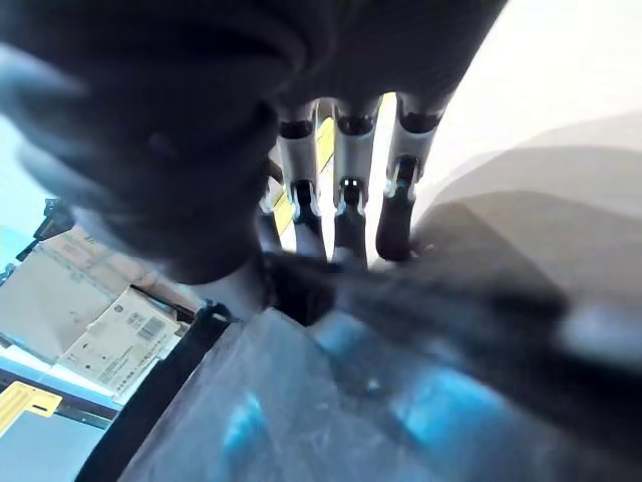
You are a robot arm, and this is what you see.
- Distance, the surface at (107, 229) to the surface at (184, 284)?
- I'd say 2.9 cm.
- The surface at (193, 173) and the surface at (280, 373): distance?
- Somewhere around 5.3 cm.
- Looking at this photo, what's the depth of the surface at (184, 284)?
- 9.8 cm.
